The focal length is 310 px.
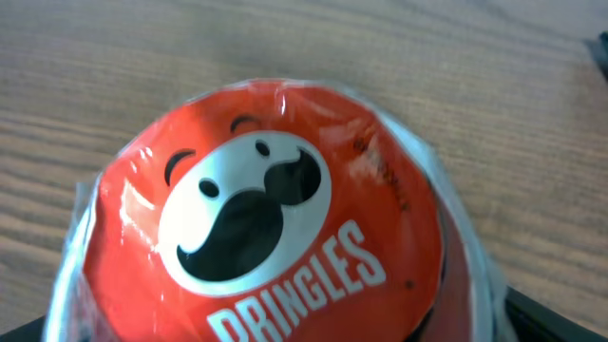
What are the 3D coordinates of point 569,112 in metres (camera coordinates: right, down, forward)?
(0.165, -0.037, 0.191)

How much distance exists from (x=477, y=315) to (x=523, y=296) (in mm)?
15

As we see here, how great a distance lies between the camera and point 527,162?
0.174 m

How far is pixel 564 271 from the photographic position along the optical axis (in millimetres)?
147

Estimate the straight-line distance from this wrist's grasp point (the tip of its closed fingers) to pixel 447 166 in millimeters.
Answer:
116

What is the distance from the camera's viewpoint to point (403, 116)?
186mm

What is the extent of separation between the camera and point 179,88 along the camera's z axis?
18.9 centimetres

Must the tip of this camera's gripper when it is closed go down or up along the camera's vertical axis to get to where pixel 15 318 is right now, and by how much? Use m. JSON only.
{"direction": "down", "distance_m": 0.029}

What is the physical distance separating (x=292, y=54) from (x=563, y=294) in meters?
0.198

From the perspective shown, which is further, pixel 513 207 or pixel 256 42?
pixel 256 42

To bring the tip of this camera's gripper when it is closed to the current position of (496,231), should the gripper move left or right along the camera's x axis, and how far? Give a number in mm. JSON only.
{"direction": "right", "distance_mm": 97}

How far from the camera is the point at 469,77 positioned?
0.202m

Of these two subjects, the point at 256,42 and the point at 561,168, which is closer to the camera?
the point at 561,168

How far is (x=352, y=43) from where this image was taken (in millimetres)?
212

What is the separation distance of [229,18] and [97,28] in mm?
90

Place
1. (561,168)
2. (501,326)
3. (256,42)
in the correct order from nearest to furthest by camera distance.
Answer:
(501,326), (561,168), (256,42)

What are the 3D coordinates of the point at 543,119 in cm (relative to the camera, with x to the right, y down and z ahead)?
(14.7, -3.2, 18.8)

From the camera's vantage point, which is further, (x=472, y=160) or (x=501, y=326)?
(x=472, y=160)

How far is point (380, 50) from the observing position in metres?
0.210

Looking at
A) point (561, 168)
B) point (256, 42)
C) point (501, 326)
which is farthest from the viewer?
point (256, 42)

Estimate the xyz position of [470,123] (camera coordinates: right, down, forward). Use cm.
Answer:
(9.9, -2.9, 18.5)

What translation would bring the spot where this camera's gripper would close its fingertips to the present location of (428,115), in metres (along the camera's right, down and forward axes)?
(0.075, -0.067, 0.091)

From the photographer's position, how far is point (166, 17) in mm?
218

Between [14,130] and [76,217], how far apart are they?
0.071m

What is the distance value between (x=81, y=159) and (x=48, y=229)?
0.039 metres

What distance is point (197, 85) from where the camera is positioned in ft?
0.625

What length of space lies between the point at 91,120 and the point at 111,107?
13 mm
